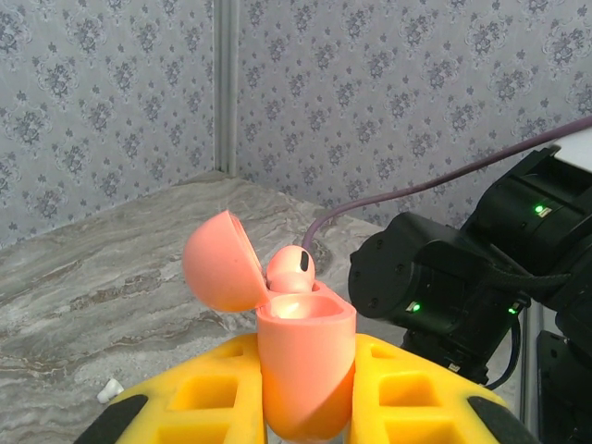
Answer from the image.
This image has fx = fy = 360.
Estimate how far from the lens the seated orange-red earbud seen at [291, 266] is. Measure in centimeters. 10.3cm
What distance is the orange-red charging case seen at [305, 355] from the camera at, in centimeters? 6.8cm
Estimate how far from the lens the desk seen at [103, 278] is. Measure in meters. 0.508m
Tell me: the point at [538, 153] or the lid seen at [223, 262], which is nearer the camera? The lid seen at [223, 262]
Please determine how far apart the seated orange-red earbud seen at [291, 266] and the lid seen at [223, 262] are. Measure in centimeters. 3.8cm
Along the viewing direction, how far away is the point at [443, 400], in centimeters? 6.1cm
